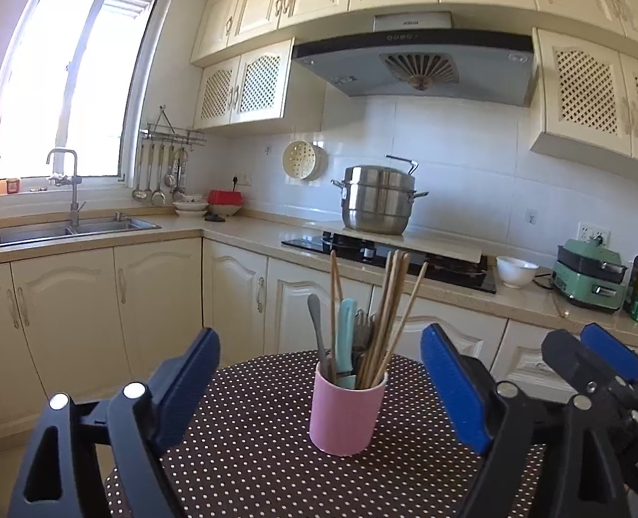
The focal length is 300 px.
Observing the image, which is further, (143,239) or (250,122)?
(250,122)

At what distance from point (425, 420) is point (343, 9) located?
4.407 ft

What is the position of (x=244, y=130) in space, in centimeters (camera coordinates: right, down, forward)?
(-44.2, -76.0, 158.9)

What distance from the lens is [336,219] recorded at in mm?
1539

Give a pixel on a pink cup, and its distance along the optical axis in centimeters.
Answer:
[347,415], 28.4 centimeters

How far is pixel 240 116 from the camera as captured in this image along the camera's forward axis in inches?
54.89

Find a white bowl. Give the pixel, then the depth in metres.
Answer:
(517, 271), 0.759 metres

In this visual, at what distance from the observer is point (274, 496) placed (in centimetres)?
23.0

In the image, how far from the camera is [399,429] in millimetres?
348

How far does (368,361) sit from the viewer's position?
32.8 centimetres

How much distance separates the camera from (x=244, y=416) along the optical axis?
1.152ft

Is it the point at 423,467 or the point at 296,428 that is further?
the point at 296,428

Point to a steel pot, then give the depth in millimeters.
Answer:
(379,207), 1033 millimeters

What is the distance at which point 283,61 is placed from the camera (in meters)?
1.195

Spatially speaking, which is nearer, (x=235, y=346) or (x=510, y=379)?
(x=510, y=379)

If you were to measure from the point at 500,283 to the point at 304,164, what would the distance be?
1.144 metres

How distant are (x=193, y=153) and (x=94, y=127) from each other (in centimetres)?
68.4

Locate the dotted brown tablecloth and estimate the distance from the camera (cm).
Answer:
[269, 482], 25.0 cm

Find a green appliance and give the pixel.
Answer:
(590, 283)

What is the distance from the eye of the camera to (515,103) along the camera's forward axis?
0.923m

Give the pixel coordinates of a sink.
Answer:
[73, 230]

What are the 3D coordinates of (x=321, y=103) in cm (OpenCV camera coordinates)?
(1.2, -85.2, 145.3)

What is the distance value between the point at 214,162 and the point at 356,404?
1.884m
